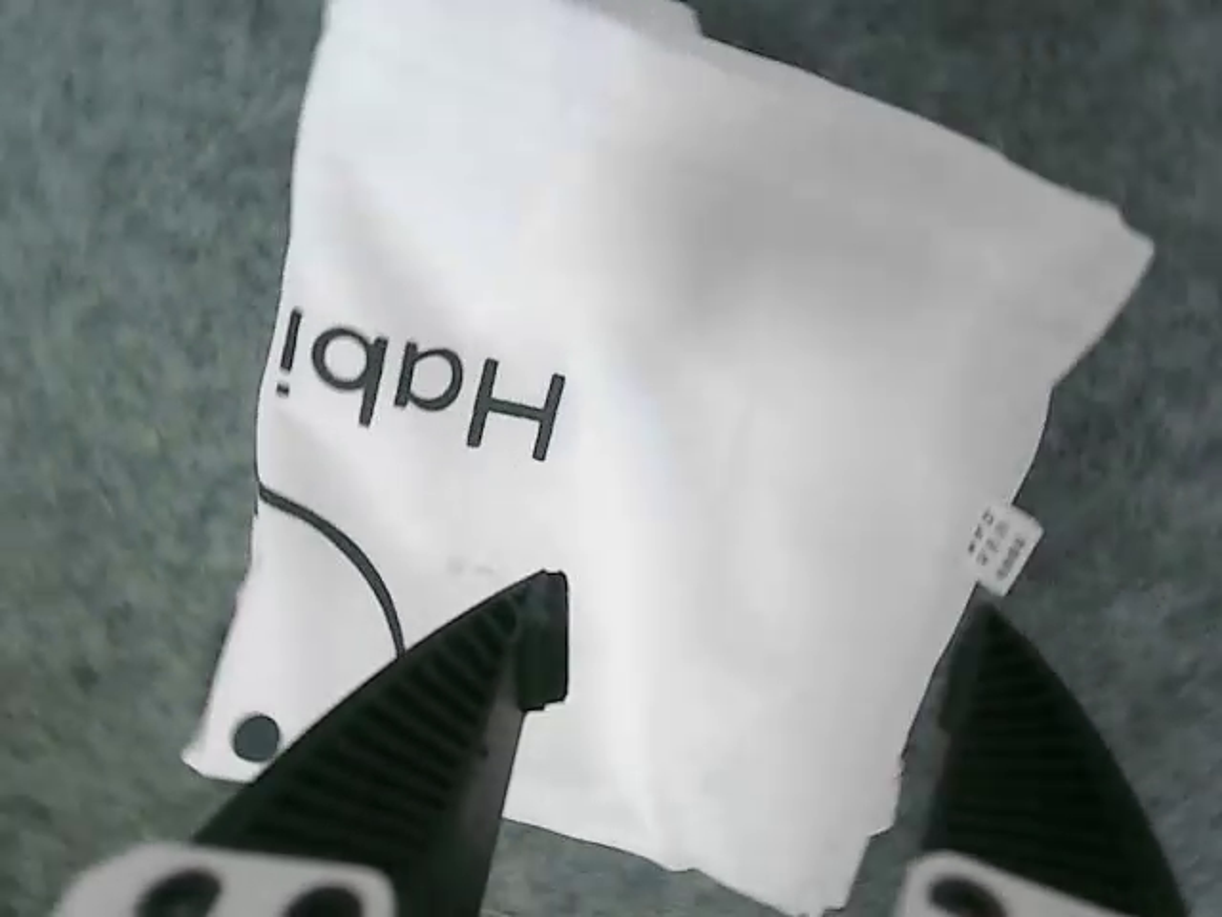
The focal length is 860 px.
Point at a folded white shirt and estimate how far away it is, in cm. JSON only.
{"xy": [726, 384], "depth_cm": 18.3}
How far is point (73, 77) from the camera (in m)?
0.173
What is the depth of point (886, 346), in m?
0.179
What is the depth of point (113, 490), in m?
0.195
